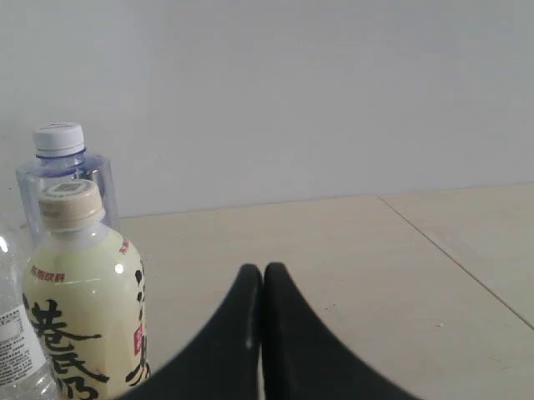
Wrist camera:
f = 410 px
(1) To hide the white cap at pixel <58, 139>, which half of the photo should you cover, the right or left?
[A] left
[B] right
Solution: [A]
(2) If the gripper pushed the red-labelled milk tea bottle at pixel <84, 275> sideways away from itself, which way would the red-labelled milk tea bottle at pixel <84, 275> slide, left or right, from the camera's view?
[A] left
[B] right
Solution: [A]
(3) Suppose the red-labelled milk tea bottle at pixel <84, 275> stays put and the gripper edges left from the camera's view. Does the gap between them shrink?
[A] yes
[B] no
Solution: [A]
